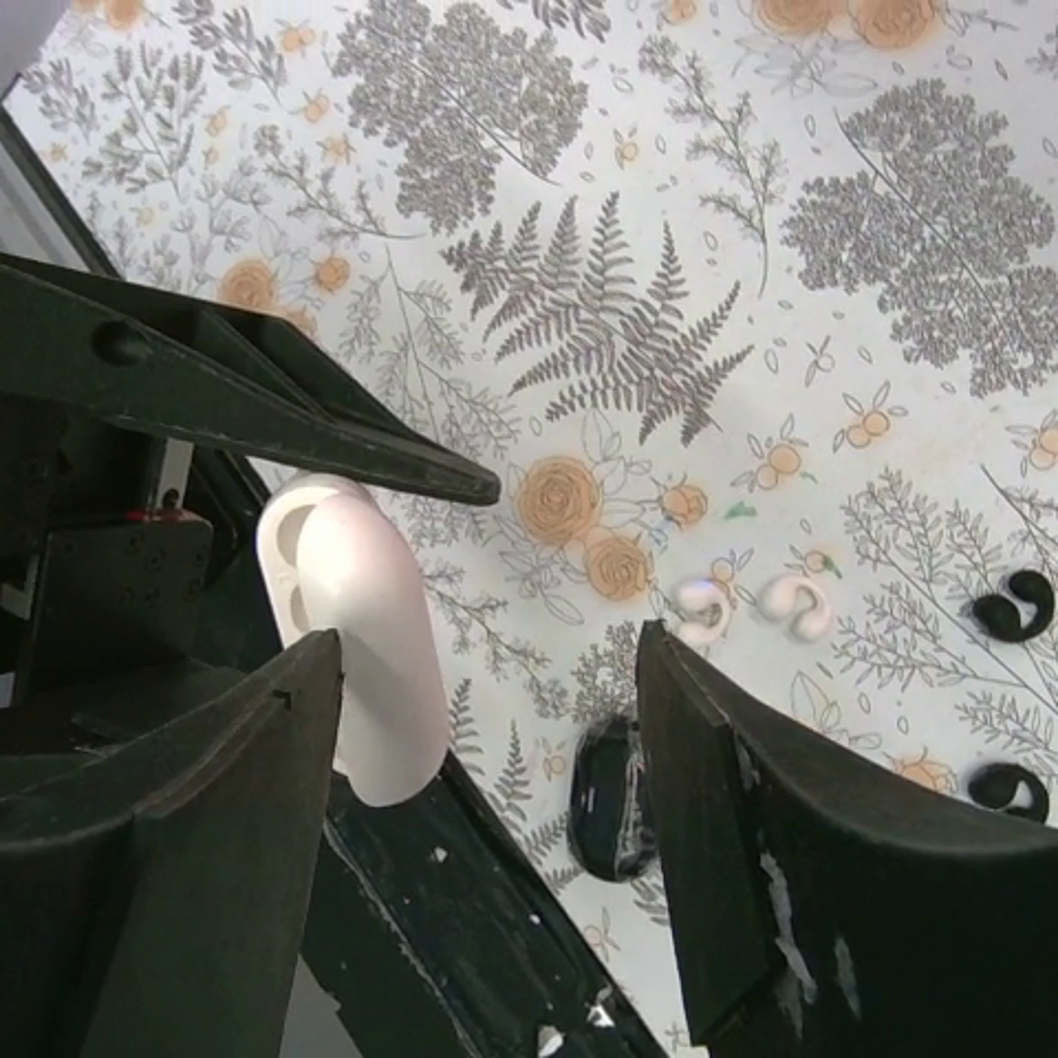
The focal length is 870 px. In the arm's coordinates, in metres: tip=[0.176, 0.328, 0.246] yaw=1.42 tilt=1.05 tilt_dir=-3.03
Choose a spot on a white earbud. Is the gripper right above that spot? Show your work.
White earbud: at (776, 605)
Going straight down, the gripper lands at: (727, 647)
Gap right in the image ≈ 0.021 m
Gap up in the image ≈ 0.016 m
Image right, in the arm's axes = (cos(yaw), sin(yaw)) = (cos(1.42), sin(1.42)) = (0.150, 0.989)
Image up, in the arm's axes = (-sin(yaw), cos(yaw)) = (-0.989, 0.150)
Move = gap right * image right + gap up * image up = 0.021 * (0.150, 0.989) + 0.016 * (-0.989, 0.150) = (-0.013, 0.023) m
Goal = tip + move = (0.176, 0.328) + (-0.013, 0.023) = (0.163, 0.351) m
Distance to move = sqrt((-0.013)^2 + 0.023^2) = 0.026 m
Lined up (within 0.02 m)? 0.026 >= 0.02, so no
